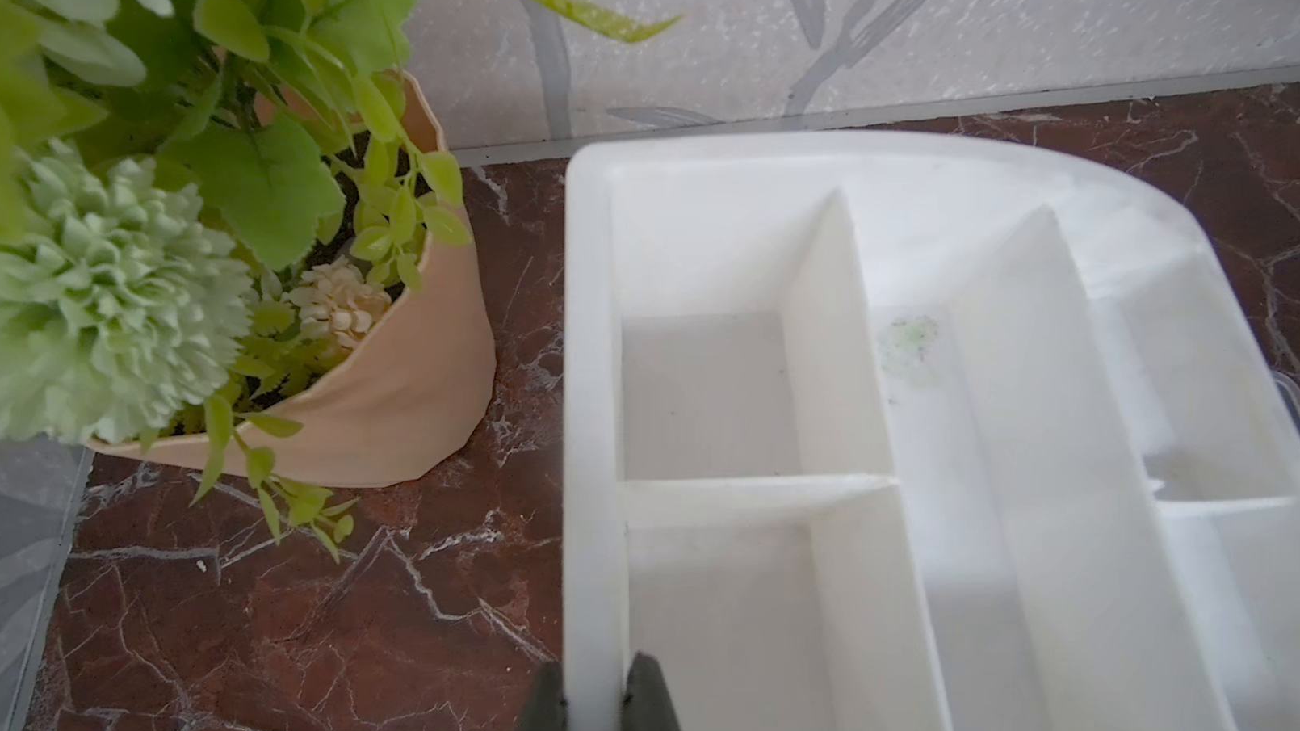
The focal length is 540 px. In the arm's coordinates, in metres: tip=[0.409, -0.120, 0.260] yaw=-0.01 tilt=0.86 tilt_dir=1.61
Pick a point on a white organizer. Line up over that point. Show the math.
White organizer: pixel (950, 520)
Where the gripper would land: (601, 688)
Error right in the picture ~ 0.099 m
Error up in the picture ~ 0.035 m
Picture right, in the arm's axes = (cos(yaw), sin(yaw)) = (cos(-0.01), sin(-0.01)) = (1.000, -0.010)
Picture up, in the arm's axes = (-sin(yaw), cos(yaw)) = (0.010, 1.000)
Move = error right * picture right + error up * picture up = 0.099 * (1.000, -0.010) + 0.035 * (0.010, 1.000) = (0.099, 0.034) m
Goal = tip + move = (0.409, -0.120) + (0.099, 0.034) = (0.508, -0.086) m
Distance to move = sqrt(0.099**2 + 0.034**2) = 0.105 m
Lined up before moving (within 0.02 m)? 0.105 >= 0.02, so no
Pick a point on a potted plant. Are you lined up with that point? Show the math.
Potted plant: pixel (153, 241)
Where the gripper would land: (601, 688)
Error right in the picture ~ -0.091 m
Error up in the picture ~ 0.077 m
Picture right, in the arm's axes = (cos(yaw), sin(yaw)) = (cos(-0.01), sin(-0.01)) = (1.000, -0.010)
Picture up, in the arm's axes = (-sin(yaw), cos(yaw)) = (0.010, 1.000)
Move = error right * picture right + error up * picture up = -0.091 * (1.000, -0.010) + 0.077 * (0.010, 1.000) = (-0.090, 0.078) m
Goal = tip + move = (0.409, -0.120) + (-0.090, 0.078) = (0.319, -0.042) m
Distance to move = sqrt((-0.090)**2 + 0.078**2) = 0.119 m
Lined up (within 0.02 m)? 0.119 >= 0.02, so no
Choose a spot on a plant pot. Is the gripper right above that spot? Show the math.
Plant pot: pixel (390, 413)
Where the gripper would land: (601, 688)
Error right in the picture ~ -0.103 m
Error up in the picture ~ 0.091 m
Picture right, in the arm's axes = (cos(yaw), sin(yaw)) = (cos(-0.01), sin(-0.01)) = (1.000, -0.010)
Picture up, in the arm's axes = (-sin(yaw), cos(yaw)) = (0.010, 1.000)
Move = error right * picture right + error up * picture up = -0.103 * (1.000, -0.010) + 0.091 * (0.010, 1.000) = (-0.102, 0.092) m
Goal = tip + move = (0.409, -0.120) + (-0.102, 0.092) = (0.307, -0.028) m
Distance to move = sqrt((-0.102)**2 + 0.092**2) = 0.137 m
Lined up (within 0.02 m)? 0.137 >= 0.02, so no
